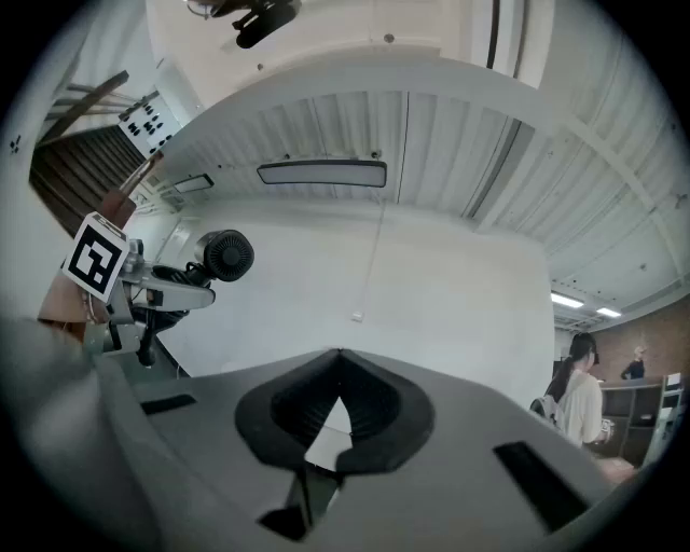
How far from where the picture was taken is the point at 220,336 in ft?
4.239

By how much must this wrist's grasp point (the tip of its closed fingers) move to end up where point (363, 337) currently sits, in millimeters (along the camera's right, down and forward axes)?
(153, 440, 1076)

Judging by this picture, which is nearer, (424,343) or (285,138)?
(424,343)

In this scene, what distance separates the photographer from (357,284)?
4.525 feet

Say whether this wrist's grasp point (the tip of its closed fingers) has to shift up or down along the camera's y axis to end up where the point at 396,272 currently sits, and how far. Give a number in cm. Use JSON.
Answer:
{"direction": "up", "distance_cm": 6.0}

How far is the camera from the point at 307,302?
4.457 ft

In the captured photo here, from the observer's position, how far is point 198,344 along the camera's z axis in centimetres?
127.6

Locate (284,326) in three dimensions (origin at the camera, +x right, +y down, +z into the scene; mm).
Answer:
(-507, 446, 1286)

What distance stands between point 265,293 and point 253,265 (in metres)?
0.387

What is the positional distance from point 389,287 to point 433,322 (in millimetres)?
457

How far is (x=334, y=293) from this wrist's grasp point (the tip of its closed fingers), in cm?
126.7

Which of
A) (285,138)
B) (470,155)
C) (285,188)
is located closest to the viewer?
(470,155)

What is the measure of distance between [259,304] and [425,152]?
2036 mm

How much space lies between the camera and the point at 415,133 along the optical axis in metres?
1.036

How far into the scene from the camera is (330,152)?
1413 mm

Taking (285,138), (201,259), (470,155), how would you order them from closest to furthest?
(201,259) < (470,155) < (285,138)

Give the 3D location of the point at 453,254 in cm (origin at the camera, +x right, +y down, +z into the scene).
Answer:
(104.2, -17.3, 139.1)

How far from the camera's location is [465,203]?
1.447m

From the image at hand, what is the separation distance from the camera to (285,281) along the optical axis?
147.1cm

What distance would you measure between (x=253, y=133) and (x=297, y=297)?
1.845 metres

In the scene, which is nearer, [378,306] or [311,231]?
[378,306]

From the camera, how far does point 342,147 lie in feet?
4.370

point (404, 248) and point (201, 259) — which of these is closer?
point (201, 259)

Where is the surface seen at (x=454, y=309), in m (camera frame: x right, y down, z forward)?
(0.901, 0.304, 1.175)

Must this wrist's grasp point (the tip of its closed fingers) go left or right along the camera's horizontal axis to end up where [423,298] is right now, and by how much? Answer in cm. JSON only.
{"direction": "right", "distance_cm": 65.2}

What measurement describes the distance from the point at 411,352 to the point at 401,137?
1.736 meters

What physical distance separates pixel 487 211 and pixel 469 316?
1.039 metres
